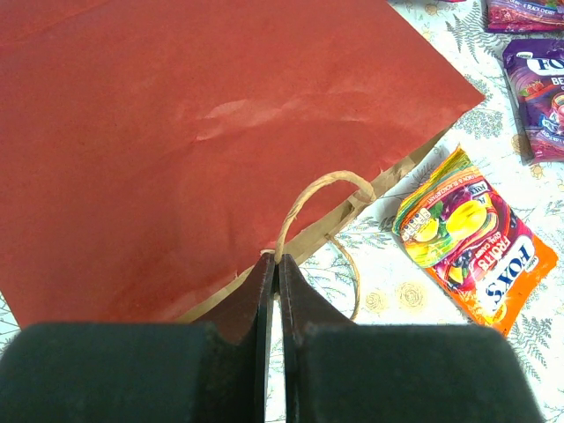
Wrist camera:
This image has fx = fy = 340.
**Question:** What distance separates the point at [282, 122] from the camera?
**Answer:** 215 millimetres

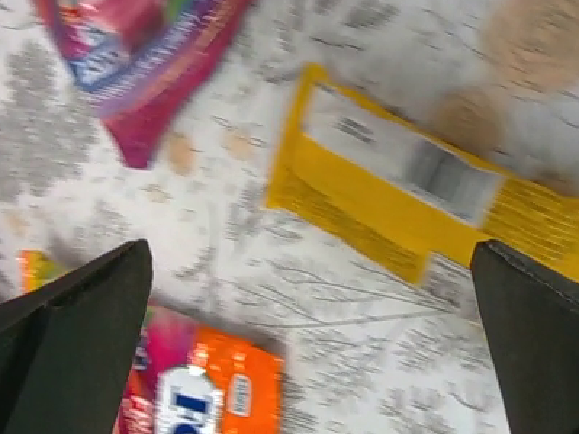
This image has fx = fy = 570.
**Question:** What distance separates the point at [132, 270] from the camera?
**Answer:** 137 millimetres

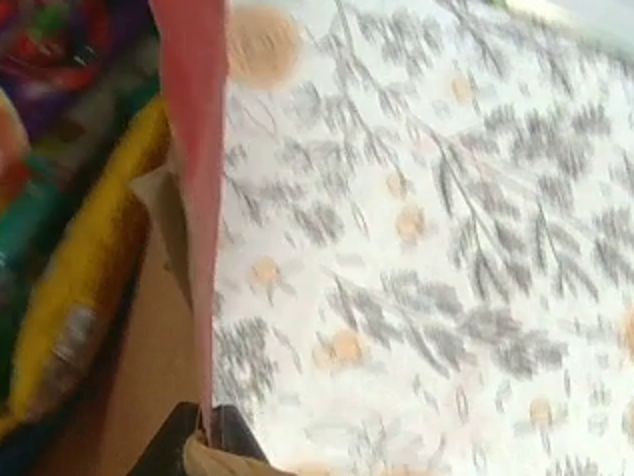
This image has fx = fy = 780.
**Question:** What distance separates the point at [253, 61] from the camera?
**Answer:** 360 millimetres

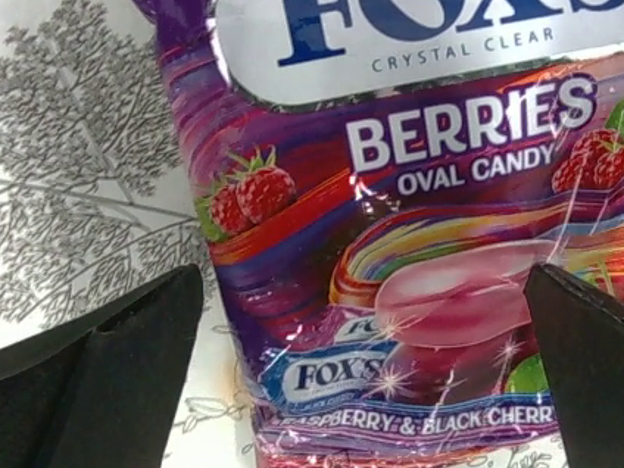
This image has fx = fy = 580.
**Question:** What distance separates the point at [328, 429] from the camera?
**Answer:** 150 millimetres

